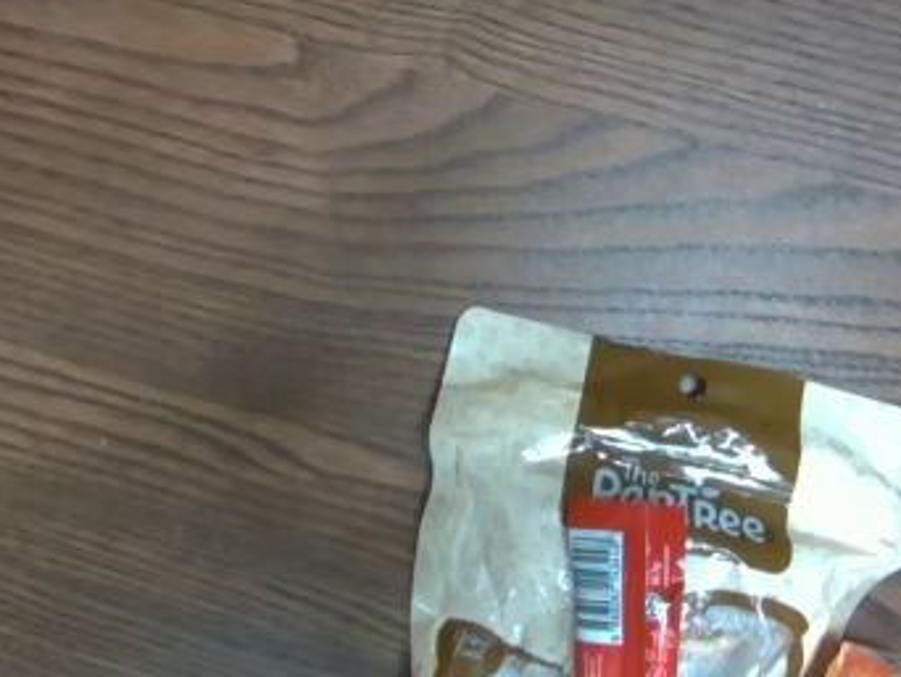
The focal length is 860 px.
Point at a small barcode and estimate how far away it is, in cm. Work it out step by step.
Location: (591, 543)
Endpoints: (596, 530), (596, 641)
Apparent size = 641 − 530 = 111 px
Real size ≈ 3.2 cm
Depth = focal length × real size / apparent size = 860 × 3.2 / 111 = 24.8 cm
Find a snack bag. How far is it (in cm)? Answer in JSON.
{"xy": [575, 417], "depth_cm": 26.5}
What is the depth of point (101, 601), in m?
0.295
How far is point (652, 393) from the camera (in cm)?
26.8
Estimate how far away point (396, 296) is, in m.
0.282
